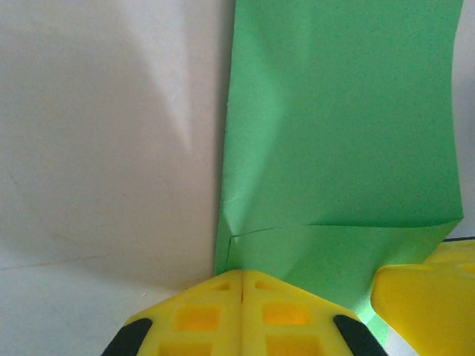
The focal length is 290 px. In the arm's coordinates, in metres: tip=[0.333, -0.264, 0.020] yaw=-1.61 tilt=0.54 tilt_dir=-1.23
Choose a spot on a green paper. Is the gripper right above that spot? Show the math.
Green paper: pixel (340, 177)
Going straight down, the gripper lands at: (241, 284)
Error right in the image ~ 0.038 m
Error up in the image ~ 0.031 m
Image right, in the arm's axes = (cos(yaw), sin(yaw)) = (cos(-1.61), sin(-1.61)) = (-0.039, -0.999)
Image up, in the arm's axes = (-sin(yaw), cos(yaw)) = (0.999, -0.039)
Move = error right * image right + error up * image up = 0.038 * (-0.039, -0.999) + 0.031 * (0.999, -0.039) = (0.029, -0.039) m
New position = tip + move = (0.333, -0.264) + (0.029, -0.039) = (0.362, -0.303) m
Length of the move = sqrt(0.029**2 + (-0.039)**2) = 0.049 m
Lined up (within 0.02 m)? 0.049 >= 0.02, so no
